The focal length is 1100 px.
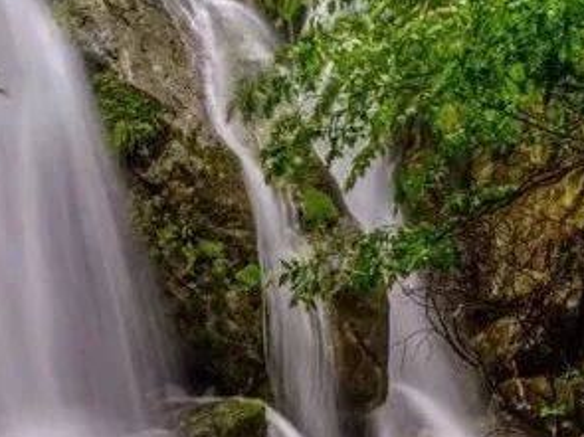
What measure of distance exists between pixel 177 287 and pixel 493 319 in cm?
352

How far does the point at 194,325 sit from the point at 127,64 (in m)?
3.61

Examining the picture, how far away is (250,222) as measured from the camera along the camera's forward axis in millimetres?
12512

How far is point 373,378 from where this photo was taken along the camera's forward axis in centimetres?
1278

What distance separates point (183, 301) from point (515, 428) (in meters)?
4.01

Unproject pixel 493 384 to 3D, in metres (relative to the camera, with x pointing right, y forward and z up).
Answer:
(1.58, 8.87, -1.30)

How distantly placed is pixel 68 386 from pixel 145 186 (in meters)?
2.46

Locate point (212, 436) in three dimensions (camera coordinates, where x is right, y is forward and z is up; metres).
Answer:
(-0.76, 10.54, -2.06)

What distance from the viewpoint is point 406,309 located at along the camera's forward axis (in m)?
14.5

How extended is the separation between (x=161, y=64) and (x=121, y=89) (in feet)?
3.43

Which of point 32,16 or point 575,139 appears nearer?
point 575,139

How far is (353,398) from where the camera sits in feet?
41.6

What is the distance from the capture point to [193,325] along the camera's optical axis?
1219 cm

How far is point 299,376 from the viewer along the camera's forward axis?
1242cm

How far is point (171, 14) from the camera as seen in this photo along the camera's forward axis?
50.5 feet

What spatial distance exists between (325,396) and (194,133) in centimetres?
340

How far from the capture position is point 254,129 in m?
14.6

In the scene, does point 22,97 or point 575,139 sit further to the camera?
point 22,97

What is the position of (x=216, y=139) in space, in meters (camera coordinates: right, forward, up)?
(-0.91, 13.11, 0.95)

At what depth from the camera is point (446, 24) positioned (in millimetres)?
5160

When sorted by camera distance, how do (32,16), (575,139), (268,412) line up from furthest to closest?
(32,16) > (268,412) > (575,139)

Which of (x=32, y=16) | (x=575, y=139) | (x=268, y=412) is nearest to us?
(x=575, y=139)

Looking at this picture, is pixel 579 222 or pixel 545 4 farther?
pixel 579 222
